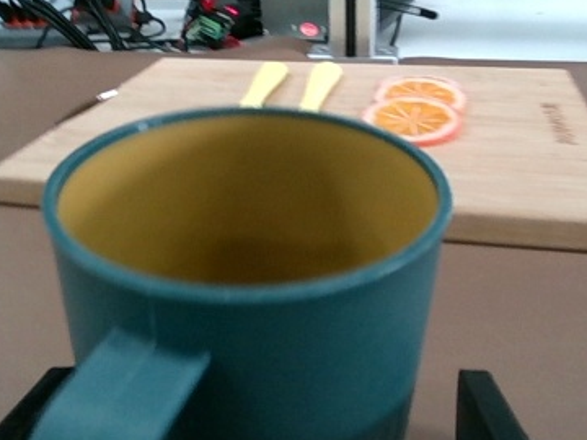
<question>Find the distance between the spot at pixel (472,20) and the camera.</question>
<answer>29.6 in or so.</answer>
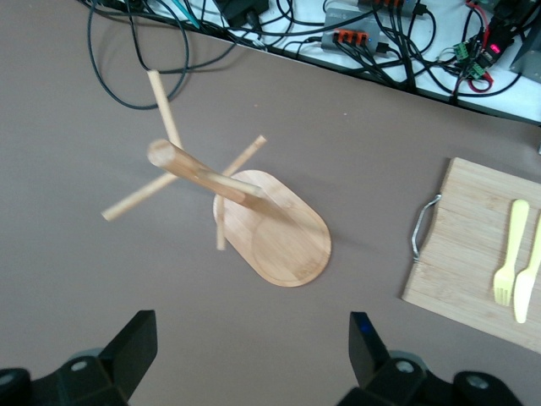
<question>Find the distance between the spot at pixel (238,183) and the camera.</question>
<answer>12.2 in or so.</answer>
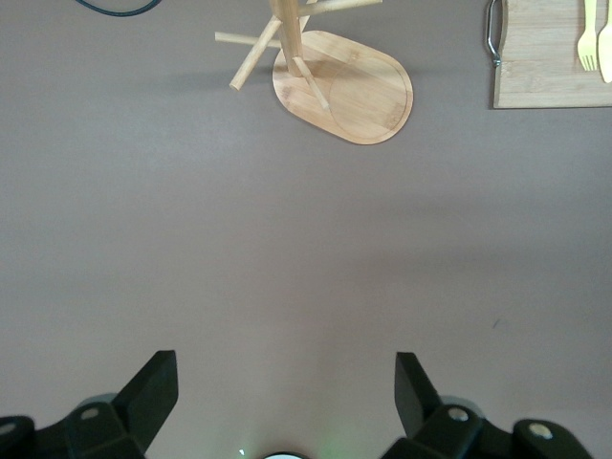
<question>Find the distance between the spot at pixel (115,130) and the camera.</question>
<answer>23.0 in or so.</answer>
